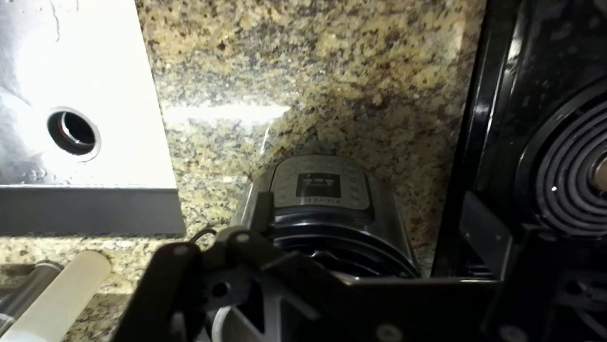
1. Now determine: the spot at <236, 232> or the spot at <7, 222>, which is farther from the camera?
The spot at <7, 222>.
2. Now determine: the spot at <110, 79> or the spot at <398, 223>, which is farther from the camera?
The spot at <110, 79>.
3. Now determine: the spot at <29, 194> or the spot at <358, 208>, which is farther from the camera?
The spot at <29, 194>.
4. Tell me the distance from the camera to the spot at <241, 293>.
0.117 meters.
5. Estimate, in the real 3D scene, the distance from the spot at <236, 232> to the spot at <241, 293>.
0.020 meters.
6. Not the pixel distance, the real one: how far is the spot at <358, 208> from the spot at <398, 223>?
0.072 meters.
